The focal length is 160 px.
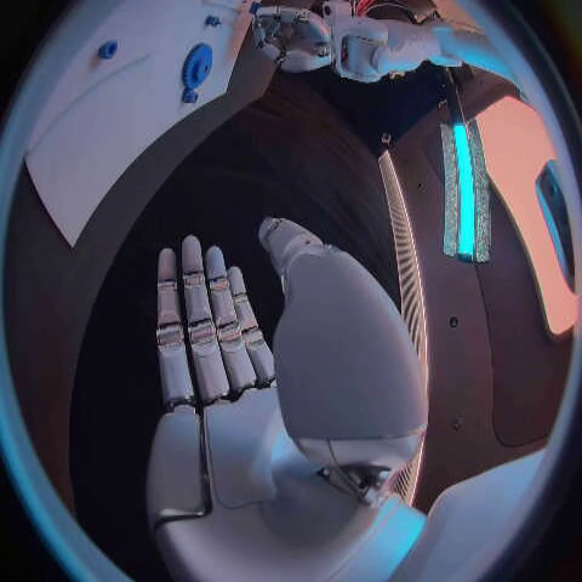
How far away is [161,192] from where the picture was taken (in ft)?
0.771

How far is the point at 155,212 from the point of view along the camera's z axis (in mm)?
226

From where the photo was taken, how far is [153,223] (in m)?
0.221

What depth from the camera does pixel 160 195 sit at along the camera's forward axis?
0.767ft
